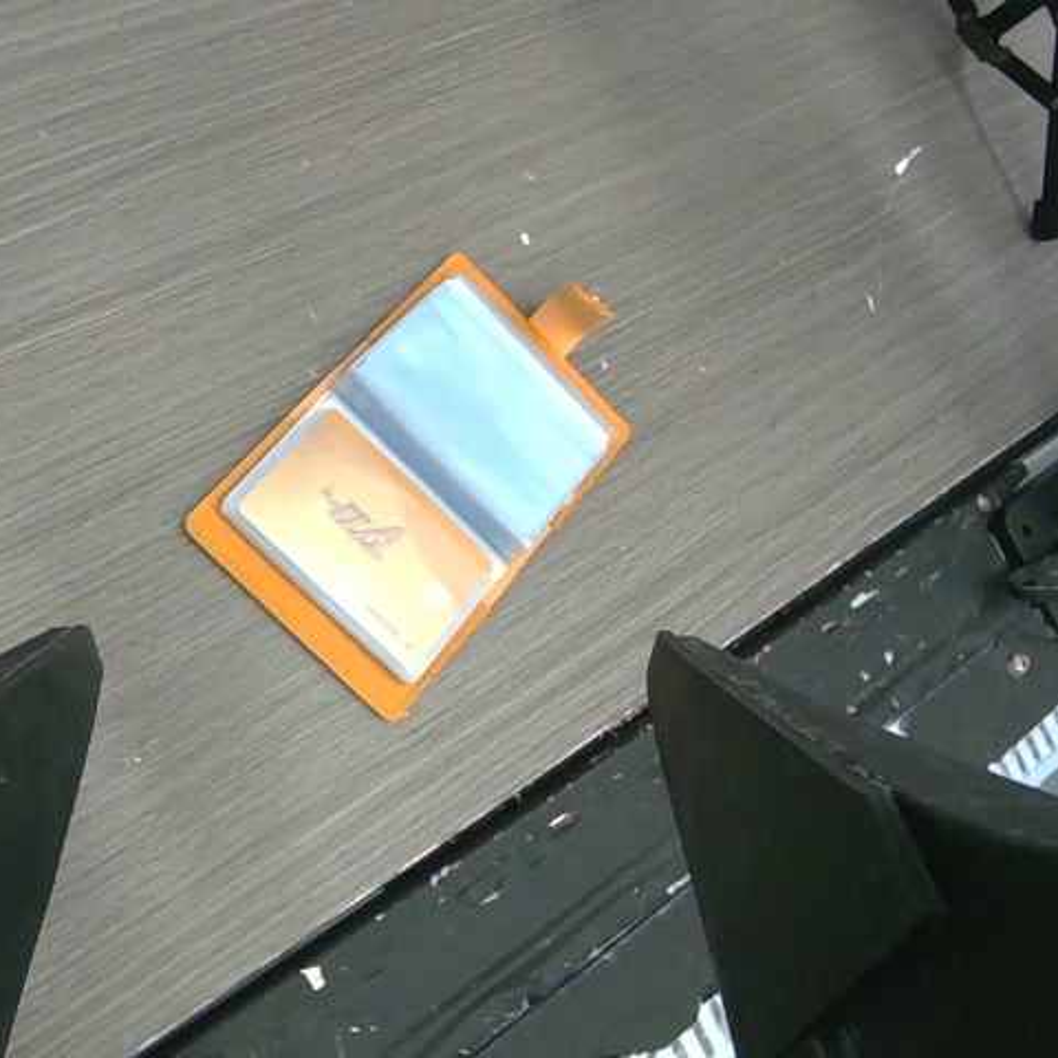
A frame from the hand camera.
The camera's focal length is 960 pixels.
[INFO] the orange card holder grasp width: 0.102 m.
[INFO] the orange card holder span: 0.171 m.
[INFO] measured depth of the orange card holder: 0.347 m.
